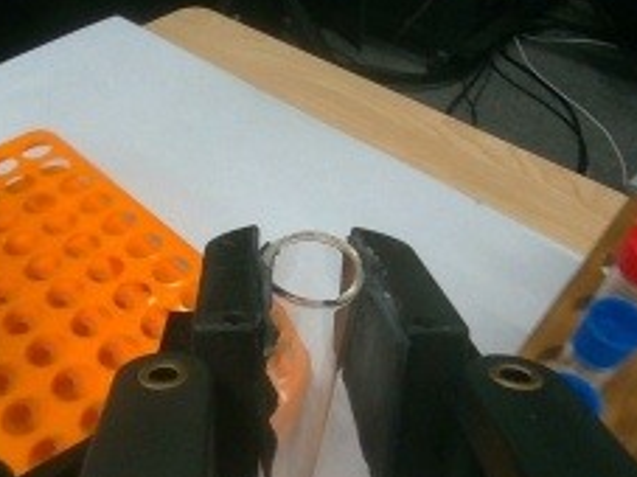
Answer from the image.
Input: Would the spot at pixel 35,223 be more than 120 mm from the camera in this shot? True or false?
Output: true
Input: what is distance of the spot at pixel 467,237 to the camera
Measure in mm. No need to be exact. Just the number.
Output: 376
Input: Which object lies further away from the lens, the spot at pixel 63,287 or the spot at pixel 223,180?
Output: spot at pixel 223,180
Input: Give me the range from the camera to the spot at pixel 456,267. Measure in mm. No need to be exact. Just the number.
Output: 357
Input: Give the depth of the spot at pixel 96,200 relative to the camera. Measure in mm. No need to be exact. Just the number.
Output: 320
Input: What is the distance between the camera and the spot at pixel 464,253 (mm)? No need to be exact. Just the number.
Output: 366
